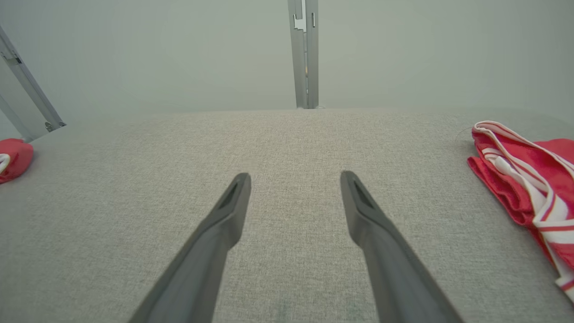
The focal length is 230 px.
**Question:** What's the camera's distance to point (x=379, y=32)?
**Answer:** ~60.6 centimeters

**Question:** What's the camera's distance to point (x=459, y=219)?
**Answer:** ~20.1 centimeters

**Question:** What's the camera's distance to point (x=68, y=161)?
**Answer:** ~34.4 centimeters

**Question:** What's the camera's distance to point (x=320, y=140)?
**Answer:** ~32.0 centimeters

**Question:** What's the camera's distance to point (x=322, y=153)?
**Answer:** ~29.2 centimeters

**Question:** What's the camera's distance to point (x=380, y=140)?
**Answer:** ~31.2 centimeters

